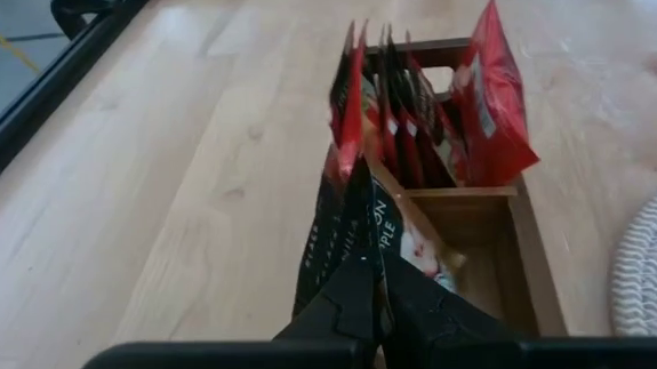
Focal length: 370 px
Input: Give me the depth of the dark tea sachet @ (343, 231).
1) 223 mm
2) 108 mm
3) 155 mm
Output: 2
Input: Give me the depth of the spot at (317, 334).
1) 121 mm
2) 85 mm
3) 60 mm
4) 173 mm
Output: 3
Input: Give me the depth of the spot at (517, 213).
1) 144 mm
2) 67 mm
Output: 1
